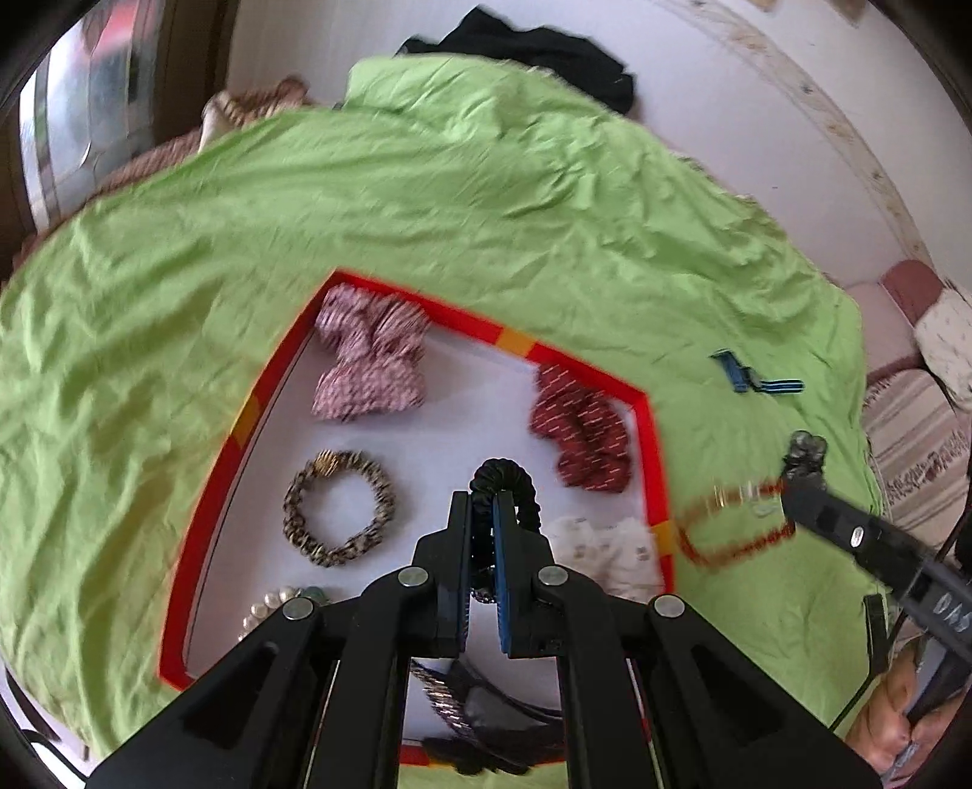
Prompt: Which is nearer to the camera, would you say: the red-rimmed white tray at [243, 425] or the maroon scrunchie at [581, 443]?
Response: red-rimmed white tray

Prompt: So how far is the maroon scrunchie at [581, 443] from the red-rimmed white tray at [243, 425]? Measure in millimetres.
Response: 189

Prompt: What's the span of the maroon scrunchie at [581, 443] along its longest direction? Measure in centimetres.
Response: 10.1

